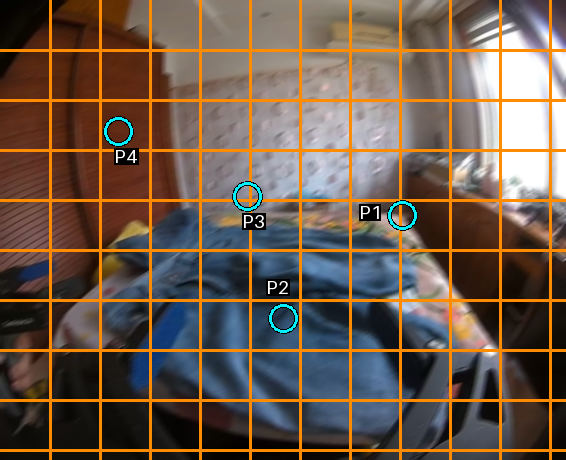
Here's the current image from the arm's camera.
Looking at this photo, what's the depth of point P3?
approx. 2260 millimeters
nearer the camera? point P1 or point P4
point P4
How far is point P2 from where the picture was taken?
approx. 281 millimeters
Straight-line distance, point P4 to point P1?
approx. 2443 millimeters
